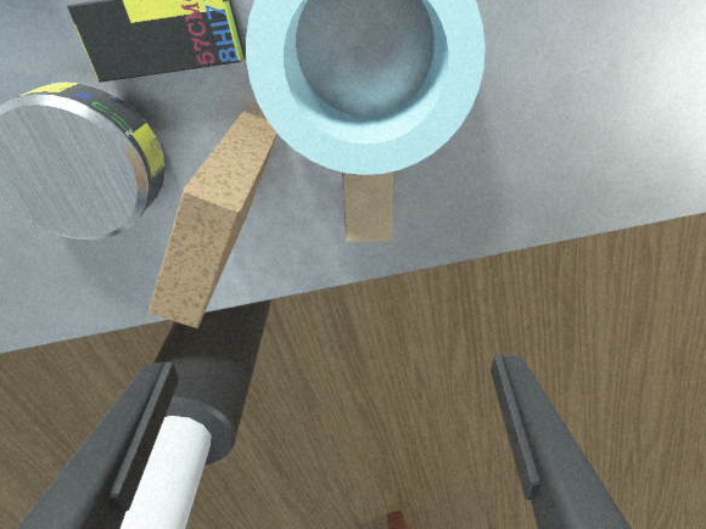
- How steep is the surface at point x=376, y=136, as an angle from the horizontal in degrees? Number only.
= 89
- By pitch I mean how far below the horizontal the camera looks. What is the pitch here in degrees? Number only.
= 56
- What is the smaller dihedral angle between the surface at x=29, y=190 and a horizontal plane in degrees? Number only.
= 0
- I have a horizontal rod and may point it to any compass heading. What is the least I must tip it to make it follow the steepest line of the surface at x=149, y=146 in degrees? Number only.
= 90
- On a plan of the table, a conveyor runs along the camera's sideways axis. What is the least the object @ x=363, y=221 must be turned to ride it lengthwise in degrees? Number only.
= 88
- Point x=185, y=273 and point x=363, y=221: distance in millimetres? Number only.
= 118
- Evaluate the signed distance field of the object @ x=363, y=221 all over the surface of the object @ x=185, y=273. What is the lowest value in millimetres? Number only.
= 40
